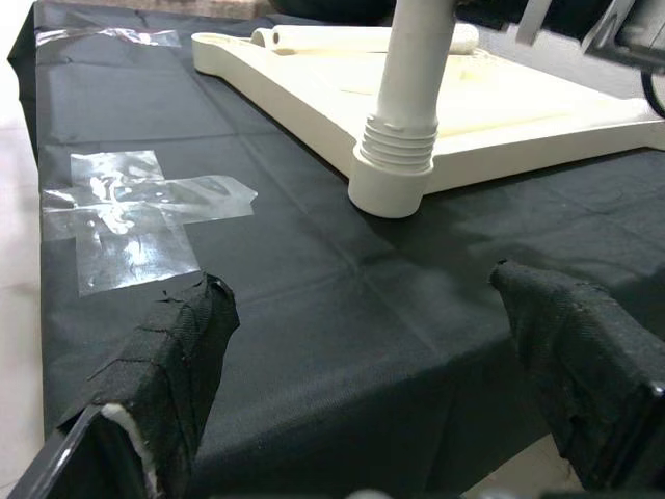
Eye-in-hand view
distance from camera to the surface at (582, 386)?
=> About 0.070 meters.
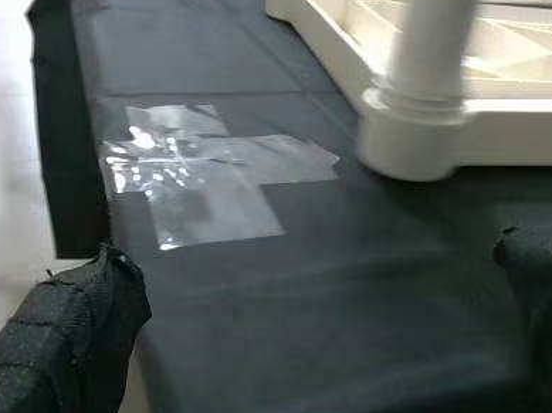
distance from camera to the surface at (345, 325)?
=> About 0.192 meters.
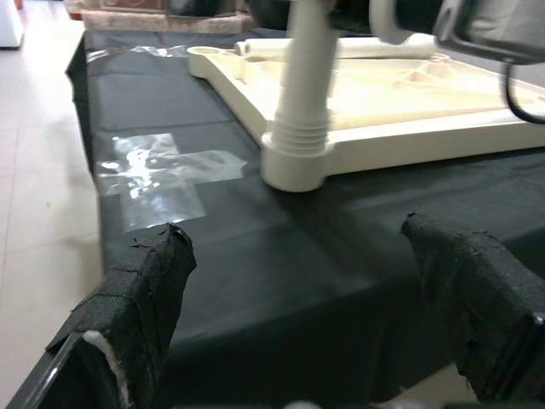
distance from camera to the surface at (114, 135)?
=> About 0.321 meters.
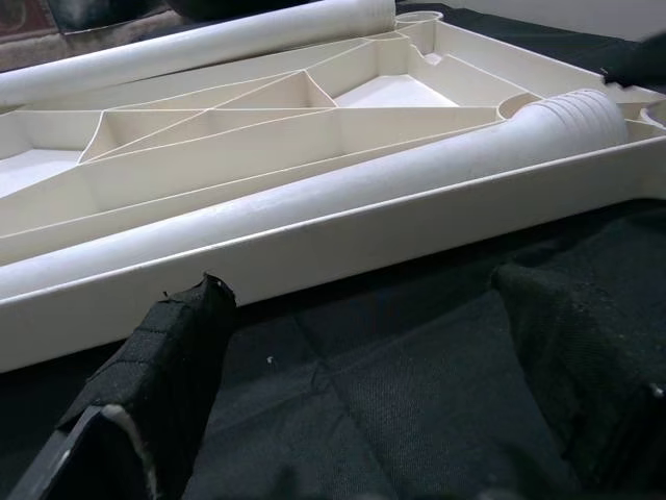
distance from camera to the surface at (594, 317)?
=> About 0.068 meters.
